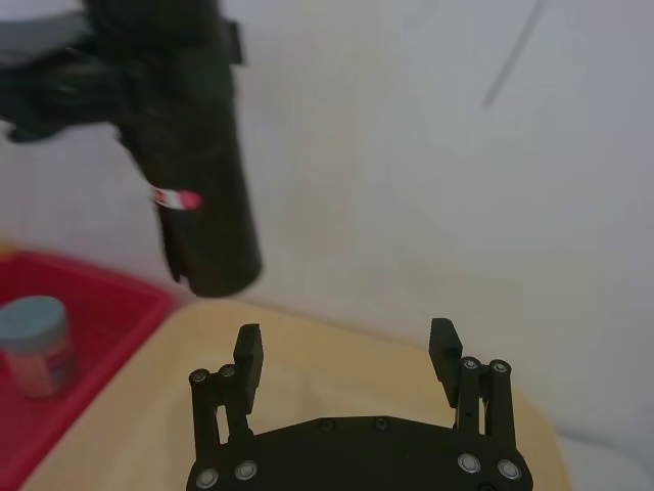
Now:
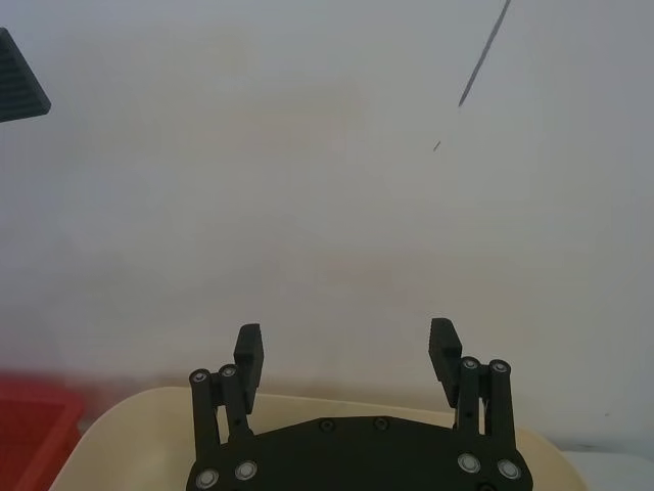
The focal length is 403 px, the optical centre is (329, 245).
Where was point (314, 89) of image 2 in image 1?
[394, 83]
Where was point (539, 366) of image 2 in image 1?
[540, 339]
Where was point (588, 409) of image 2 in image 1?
[582, 395]
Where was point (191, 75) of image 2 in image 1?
[315, 64]
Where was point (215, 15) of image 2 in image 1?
[339, 28]
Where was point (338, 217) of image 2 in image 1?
[395, 180]
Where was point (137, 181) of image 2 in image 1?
[261, 133]
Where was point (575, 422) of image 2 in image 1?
[570, 408]
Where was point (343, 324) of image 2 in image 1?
[385, 271]
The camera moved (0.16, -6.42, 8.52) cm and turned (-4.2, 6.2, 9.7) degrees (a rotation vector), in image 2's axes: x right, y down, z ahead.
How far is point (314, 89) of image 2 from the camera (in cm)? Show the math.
Same point in image 1: (394, 83)
Lens distortion: small
With the camera's turn undone = (394, 83) rotated by (4.2, -6.2, -9.7) degrees = (320, 44)
Shift in y = 44 − 89 = -45 px
Pixels from centre = 44 − 245 = -201 px
Depth = (focal length × move down − pixels from centre × move ahead) / shift = (403 × (-6.42) − (-201) × 8.52) / (-45) = (-2587.26 − (-1712.52)) / (-45) = -874.74 / (-45) = 19.4 cm
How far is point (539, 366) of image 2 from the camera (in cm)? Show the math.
Same point in image 1: (540, 339)
Lens distortion: small
With the camera's turn undone = (540, 339) rotated by (4.2, -6.2, -9.7) degrees = (495, 274)
Shift in y = 274 − 366 = -92 px
Pixels from centre = 274 − 245 = 29 px
Depth = (focal length × move down − pixels from centre × move ahead) / shift = (403 × (-6.42) − 29 × 8.52) / (-92) = (-2587.26 − 247.08) / (-92) = -2834.34 / (-92) = 30.8 cm
